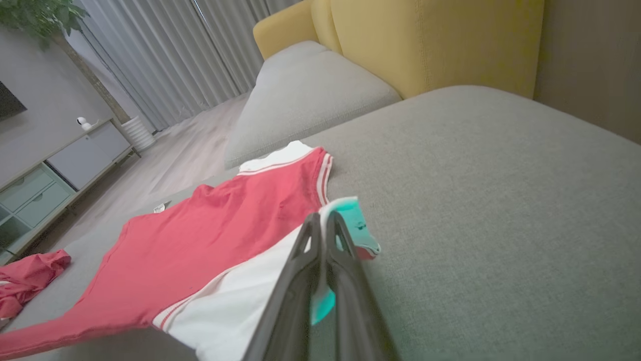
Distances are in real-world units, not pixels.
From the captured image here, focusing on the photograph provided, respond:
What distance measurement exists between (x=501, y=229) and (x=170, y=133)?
381.0 cm

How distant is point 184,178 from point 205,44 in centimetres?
243.9

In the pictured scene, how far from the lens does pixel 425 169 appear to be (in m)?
0.298

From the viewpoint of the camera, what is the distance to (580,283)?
16.7 centimetres

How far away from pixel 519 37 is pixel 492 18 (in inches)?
3.49

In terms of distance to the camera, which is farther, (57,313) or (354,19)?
(354,19)

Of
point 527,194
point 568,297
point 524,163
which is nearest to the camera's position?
point 568,297

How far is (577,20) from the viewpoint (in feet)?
1.493

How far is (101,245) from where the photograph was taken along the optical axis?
0.462 metres

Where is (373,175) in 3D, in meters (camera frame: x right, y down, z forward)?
(0.068, -0.032, 0.320)

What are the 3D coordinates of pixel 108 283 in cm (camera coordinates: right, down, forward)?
(-29.8, 11.6, 33.5)

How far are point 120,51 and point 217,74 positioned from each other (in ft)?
3.993

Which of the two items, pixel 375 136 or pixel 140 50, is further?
pixel 140 50

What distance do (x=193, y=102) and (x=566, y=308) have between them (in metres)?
4.230

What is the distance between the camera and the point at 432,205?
25.5cm

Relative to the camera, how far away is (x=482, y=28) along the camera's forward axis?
50.9 centimetres

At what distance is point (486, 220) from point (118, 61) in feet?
14.692

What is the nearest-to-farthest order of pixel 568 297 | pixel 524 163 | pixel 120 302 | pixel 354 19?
pixel 568 297 < pixel 524 163 < pixel 120 302 < pixel 354 19

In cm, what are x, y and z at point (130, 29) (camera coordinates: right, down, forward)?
(-238.3, -214.9, 296.1)

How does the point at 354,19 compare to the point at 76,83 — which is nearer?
the point at 354,19

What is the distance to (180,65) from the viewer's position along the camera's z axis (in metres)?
3.264

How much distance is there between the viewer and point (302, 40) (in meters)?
2.482

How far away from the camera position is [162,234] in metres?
0.383
